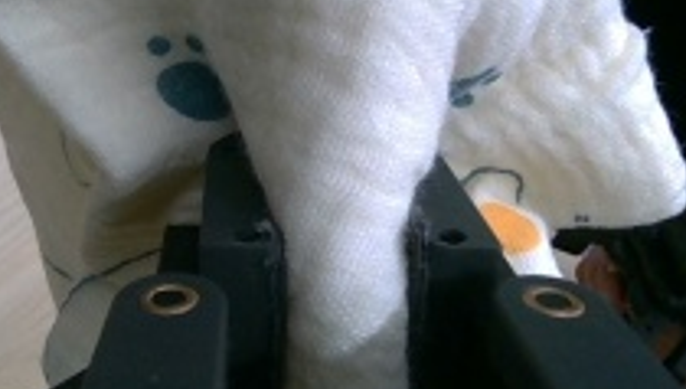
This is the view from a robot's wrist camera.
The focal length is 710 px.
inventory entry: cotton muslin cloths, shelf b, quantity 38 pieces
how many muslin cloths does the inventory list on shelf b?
the inventory lists 38 pieces.
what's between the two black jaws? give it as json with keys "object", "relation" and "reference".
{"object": "white cloth", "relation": "between", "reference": "black gripper jaws"}
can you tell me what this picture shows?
a close-up of a black gripper pinching a white cloth with a paw print and other printed patterns on it.
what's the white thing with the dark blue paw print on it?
it's a piece of soft, printed cloth.
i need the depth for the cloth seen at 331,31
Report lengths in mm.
81 millimetres
